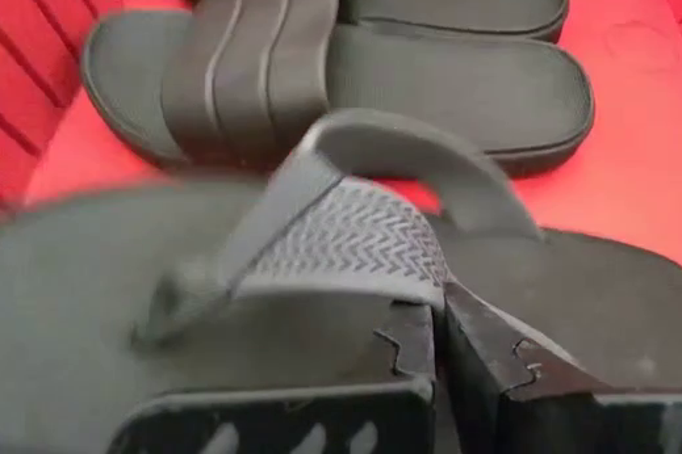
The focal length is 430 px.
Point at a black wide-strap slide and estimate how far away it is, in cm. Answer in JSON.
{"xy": [214, 80], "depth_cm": 17.6}
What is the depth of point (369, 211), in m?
0.098
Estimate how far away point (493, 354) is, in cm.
6.8
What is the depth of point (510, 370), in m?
0.063
